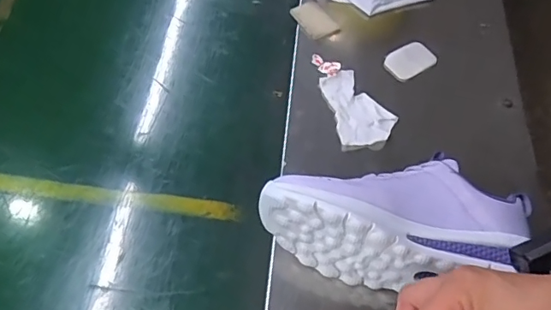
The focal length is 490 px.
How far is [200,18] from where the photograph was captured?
2.064ft

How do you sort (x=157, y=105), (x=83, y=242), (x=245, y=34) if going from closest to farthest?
(x=83, y=242) < (x=157, y=105) < (x=245, y=34)

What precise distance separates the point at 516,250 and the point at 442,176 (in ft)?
0.276

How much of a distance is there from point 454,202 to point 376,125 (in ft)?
0.487

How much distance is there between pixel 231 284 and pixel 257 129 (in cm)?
17.9

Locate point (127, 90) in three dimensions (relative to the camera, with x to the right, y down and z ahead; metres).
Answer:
(-0.171, -0.075, 0.569)

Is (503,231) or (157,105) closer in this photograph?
(503,231)

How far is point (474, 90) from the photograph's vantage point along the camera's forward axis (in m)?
0.569

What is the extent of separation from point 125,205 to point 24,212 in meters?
0.099

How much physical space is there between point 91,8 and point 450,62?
460 mm

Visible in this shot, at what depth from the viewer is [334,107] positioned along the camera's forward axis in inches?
21.26

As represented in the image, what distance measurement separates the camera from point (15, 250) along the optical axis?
1.535 ft

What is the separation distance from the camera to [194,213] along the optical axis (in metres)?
0.495

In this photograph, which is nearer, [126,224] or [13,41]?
[126,224]

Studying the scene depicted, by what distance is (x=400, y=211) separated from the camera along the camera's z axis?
394mm

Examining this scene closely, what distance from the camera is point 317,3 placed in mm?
613

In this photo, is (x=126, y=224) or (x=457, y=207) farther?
(x=126, y=224)

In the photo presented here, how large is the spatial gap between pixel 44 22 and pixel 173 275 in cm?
37.6

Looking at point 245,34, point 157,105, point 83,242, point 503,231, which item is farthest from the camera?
point 245,34

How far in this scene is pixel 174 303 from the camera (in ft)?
1.474

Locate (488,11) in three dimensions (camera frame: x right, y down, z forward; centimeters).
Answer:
(27.6, -18.5, 63.4)

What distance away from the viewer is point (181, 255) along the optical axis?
1.550 ft

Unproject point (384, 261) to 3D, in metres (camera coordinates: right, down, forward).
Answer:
(0.088, 0.086, 0.395)
